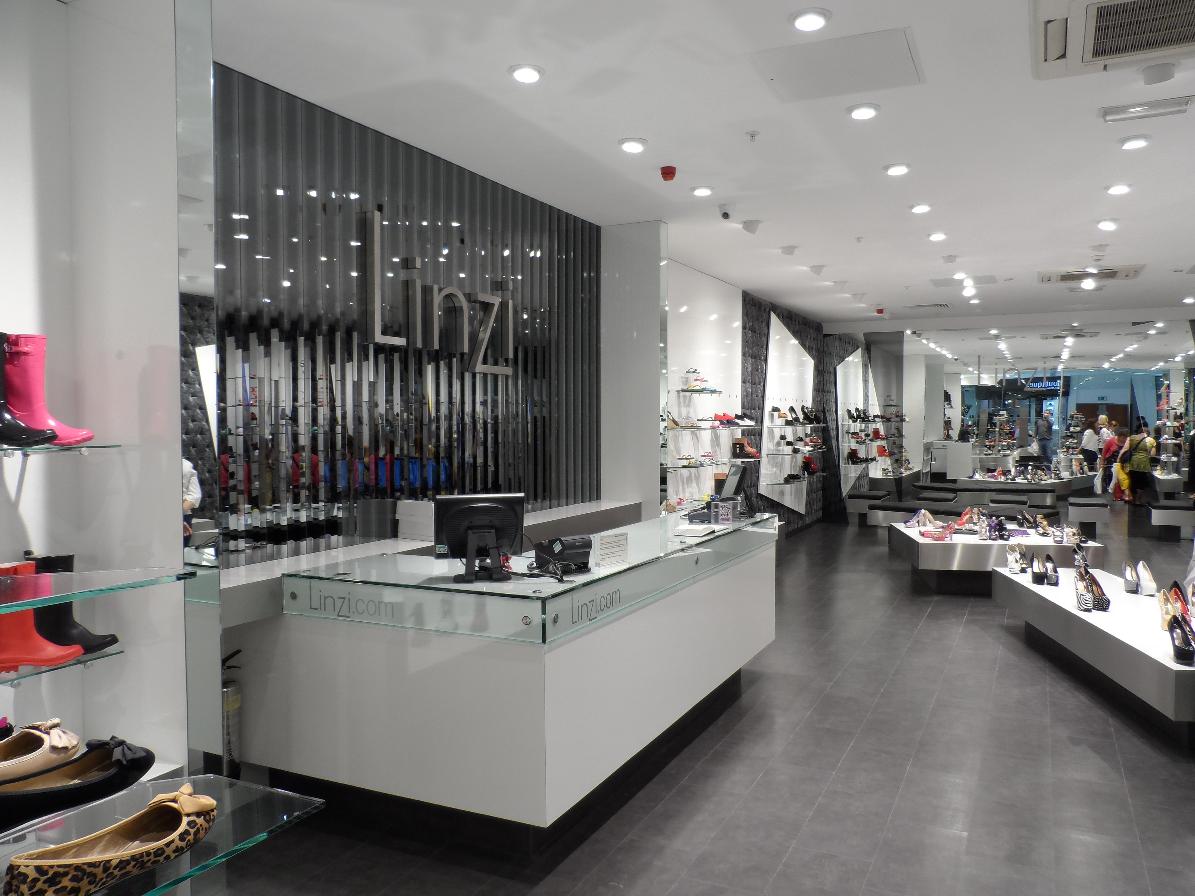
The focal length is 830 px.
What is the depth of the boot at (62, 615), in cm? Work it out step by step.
Edge pixels: (31, 550), (86, 653)
True span ≈ 40.4 cm
Span in pixels = √((86 − 31)² + (653 − 550)²) = 117 px
Distance = focal length × true span / span in pixels = 830 × 40.4 / 117 = 286.6 cm
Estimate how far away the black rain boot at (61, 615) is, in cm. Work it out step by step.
Edge pixels: (31, 550), (85, 653)
True span ≈ 40.5 cm
Span in pixels = √((85 − 31)² + (653 − 550)²) = 116 px
Distance = focal length × true span / span in pixels = 830 × 40.5 / 116 = 289.8 cm
